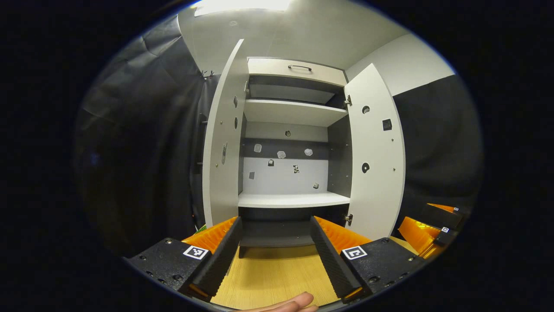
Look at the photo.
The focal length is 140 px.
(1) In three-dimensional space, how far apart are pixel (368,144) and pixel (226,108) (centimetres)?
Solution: Roughly 45.6 centimetres.
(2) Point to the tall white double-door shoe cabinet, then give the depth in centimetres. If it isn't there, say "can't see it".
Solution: (294,129), 76.2 centimetres
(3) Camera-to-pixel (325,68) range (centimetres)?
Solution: I'd say 51.9 centimetres.
